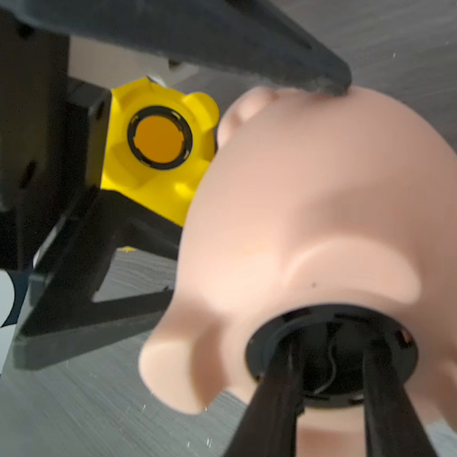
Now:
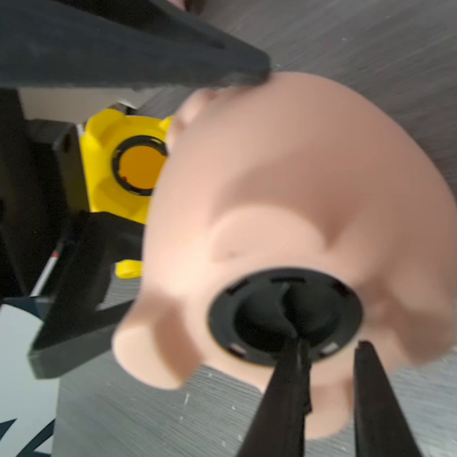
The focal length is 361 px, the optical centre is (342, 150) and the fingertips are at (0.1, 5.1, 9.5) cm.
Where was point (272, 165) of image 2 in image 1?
[361, 191]
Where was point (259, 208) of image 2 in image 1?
[357, 240]
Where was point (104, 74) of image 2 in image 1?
[200, 50]
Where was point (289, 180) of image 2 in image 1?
[381, 212]
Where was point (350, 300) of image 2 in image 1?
[409, 350]
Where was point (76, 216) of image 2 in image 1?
[87, 191]
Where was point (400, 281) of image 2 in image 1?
out of view
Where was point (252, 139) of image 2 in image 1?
[336, 156]
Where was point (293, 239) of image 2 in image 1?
[379, 278]
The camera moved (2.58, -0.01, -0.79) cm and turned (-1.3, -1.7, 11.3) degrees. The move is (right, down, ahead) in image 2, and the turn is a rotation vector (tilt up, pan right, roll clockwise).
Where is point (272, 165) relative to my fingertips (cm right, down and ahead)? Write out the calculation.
Same point in image 1: (361, 191)
Lens distortion: small
Without the rotation = (361, 191) rotated by (1.3, 1.7, -11.3) degrees = (379, 177)
Parallax in x = 379 − 272 = 107 px
Pixels from centre = 379 − 342 = 37 px
Depth = (focal length × move right − pixels from centre × move ahead) ÷ parallax = (361 × 2.58 − 37 × (-0.79)) ÷ 107 = (931.38 − (-29.23)) ÷ 107 = 960.61 ÷ 107 = 9.0 cm
Right of the camera = (x − centre x) × depth ÷ focal length = (272 − 342) × 9.0 ÷ 361 = -1.7 cm
Down from the camera = (y − centre y) × depth ÷ focal length = (165 − 150) × 9.0 ÷ 361 = 0.4 cm
Offset = (right, down, depth) − fingertips = (-1.7, 0.4, 9.0) − (0.1, 5.1, 9.5) = (-1.8, -4.7, -0.5) cm
Would the fingertips close on that exact spot? no
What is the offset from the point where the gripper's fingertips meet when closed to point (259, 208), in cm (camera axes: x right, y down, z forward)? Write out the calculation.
Same point in image 1: (357, 240)
Lens distortion: small
Without the rotation = (357, 240) rotated by (1.3, 1.7, -11.3) degrees = (384, 226)
Parallax in x = 384 − 259 = 125 px
Pixels from centre = 384 − 342 = 42 px
Depth = (focal length × move right − pixels from centre × move ahead) ÷ parallax = (361 × 2.58 − 42 × (-0.79)) ÷ 125 = (931.38 − (-33.18)) ÷ 125 = 964.56 ÷ 125 = 7.7 cm
Right of the camera = (x − centre x) × depth ÷ focal length = (259 − 342) × 7.7 ÷ 361 = -1.8 cm
Down from the camera = (y − centre y) × depth ÷ focal length = (208 − 150) × 7.7 ÷ 361 = 1.2 cm
Offset = (right, down, depth) − fingertips = (-1.8, 1.2, 7.7) − (0.1, 5.1, 9.5) = (-1.9, -3.9, -1.8) cm
Would the fingertips close on that exact spot? no
